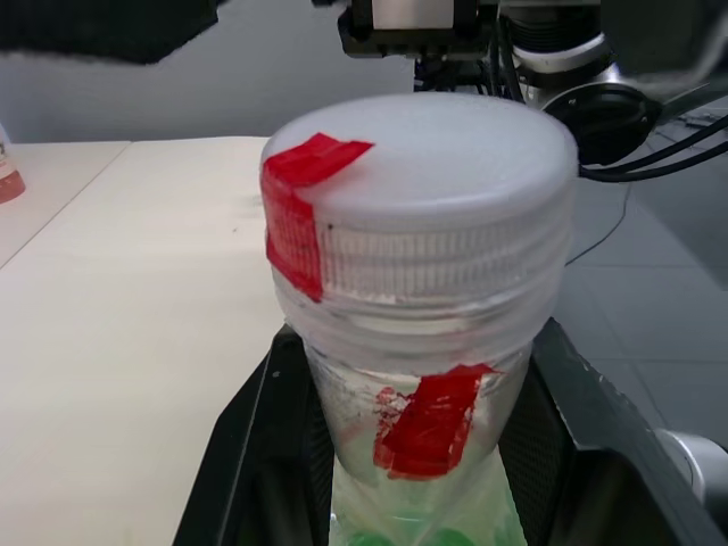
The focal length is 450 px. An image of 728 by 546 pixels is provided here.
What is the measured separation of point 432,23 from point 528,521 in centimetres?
11.3

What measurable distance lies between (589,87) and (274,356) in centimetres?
26.8

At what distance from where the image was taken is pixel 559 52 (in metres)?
0.25

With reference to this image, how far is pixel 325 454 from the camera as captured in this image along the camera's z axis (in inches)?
2.66

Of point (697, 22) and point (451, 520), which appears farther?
point (697, 22)

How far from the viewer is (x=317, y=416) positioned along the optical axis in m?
0.07

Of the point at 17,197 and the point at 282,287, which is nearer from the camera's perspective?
the point at 282,287

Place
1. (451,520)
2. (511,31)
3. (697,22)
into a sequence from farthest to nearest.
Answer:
1. (511,31)
2. (697,22)
3. (451,520)

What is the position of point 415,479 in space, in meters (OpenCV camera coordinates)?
(0.008, 0.030, 0.065)

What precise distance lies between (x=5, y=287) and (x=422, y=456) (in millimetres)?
402

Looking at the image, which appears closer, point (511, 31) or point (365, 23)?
point (365, 23)

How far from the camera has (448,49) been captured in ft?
0.39

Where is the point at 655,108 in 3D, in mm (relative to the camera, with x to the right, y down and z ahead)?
(174, -97, 262)

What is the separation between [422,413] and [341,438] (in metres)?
0.02

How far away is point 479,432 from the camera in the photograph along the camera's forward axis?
63 millimetres

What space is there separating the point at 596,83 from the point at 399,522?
0.884ft

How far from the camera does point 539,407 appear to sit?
0.198ft

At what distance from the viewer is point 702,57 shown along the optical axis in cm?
11.5

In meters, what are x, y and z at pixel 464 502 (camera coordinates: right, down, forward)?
(0.018, 0.040, 0.077)

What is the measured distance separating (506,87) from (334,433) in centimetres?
25.4

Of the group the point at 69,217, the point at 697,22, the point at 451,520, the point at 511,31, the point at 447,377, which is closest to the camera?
the point at 447,377

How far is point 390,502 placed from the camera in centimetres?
7.2

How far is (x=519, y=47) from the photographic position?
0.25m
